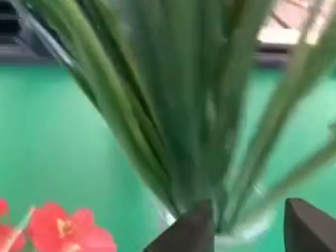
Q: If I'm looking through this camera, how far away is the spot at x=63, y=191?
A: 14.1 in
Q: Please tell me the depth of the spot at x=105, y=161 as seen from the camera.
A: 15.7 in
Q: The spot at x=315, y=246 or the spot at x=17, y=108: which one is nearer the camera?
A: the spot at x=315, y=246
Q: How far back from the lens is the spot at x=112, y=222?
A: 13.0 in
